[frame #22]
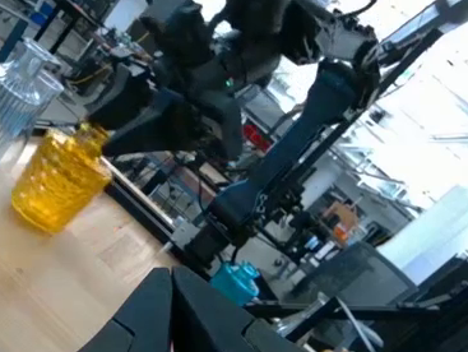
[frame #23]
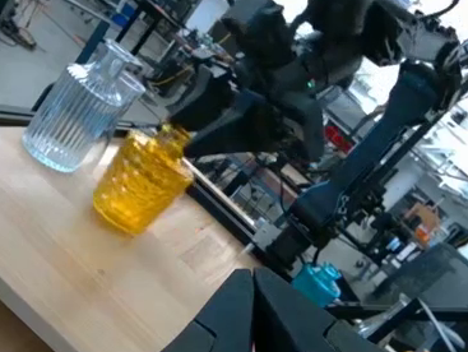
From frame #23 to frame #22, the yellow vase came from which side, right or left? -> right
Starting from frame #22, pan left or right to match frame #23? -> left
